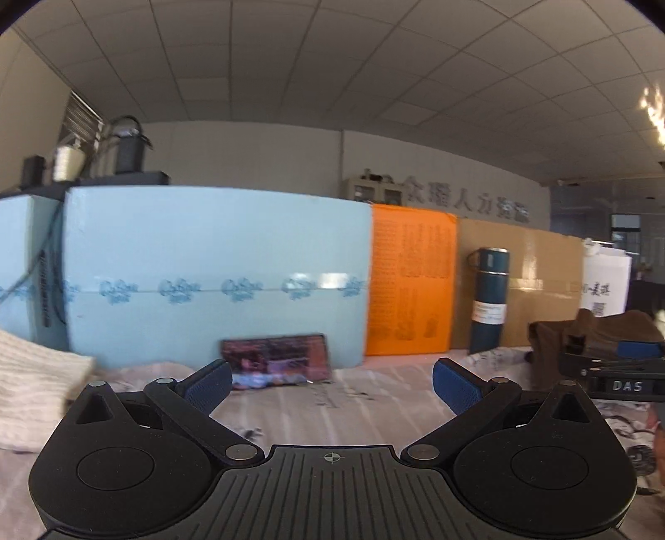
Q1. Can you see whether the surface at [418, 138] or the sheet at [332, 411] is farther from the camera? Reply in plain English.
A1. The surface at [418, 138] is the farther one.

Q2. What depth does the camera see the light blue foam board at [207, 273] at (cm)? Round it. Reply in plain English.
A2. Roughly 39 centimeters.

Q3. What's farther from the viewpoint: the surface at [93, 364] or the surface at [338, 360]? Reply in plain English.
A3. The farther one is the surface at [338, 360].

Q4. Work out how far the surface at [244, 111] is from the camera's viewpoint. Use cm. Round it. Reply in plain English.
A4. The camera is 334 centimeters from the surface at [244, 111].

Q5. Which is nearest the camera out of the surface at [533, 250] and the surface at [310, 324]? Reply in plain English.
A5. That's the surface at [310, 324].

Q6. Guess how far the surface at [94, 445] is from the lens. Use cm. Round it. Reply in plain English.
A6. I'd estimate 5 centimeters.

